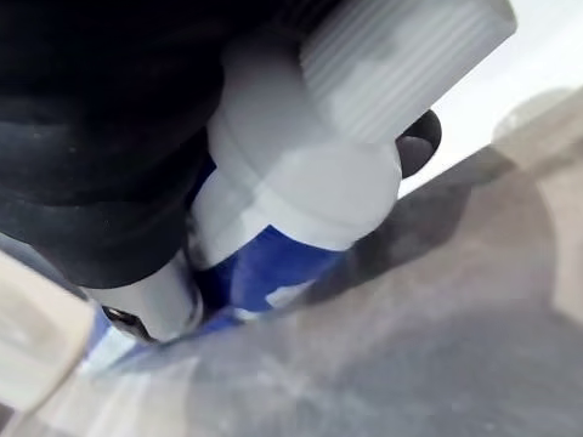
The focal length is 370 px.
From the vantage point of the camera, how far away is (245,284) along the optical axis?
0.247ft

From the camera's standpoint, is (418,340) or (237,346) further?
(237,346)

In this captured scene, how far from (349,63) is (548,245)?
4.5 cm

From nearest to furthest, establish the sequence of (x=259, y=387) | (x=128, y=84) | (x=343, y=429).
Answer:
(x=128, y=84) → (x=343, y=429) → (x=259, y=387)

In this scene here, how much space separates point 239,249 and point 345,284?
3.0 cm

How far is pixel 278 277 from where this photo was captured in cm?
7.1

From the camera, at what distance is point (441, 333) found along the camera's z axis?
0.061 meters

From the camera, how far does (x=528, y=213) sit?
7.7 centimetres

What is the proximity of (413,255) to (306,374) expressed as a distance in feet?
0.114

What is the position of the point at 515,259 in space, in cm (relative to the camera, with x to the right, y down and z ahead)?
(4.0, 0.7, 6.6)

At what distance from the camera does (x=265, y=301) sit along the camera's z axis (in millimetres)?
79

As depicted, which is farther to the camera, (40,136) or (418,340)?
(418,340)

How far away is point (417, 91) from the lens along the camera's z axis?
0.058 metres

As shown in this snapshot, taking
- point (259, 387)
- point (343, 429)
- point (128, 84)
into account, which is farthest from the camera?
point (259, 387)

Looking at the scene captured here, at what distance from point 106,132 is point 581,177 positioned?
0.077m

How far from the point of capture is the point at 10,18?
0.031 meters

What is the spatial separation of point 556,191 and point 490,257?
0.056 feet

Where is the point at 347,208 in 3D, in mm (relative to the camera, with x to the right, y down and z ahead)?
(10, -2, 62)

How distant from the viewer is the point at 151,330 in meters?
0.087

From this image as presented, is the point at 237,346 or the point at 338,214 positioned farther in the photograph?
the point at 237,346

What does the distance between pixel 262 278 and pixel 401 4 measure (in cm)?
5.1

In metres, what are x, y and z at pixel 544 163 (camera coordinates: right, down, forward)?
(0.051, -0.011, 0.074)

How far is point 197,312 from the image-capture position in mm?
89
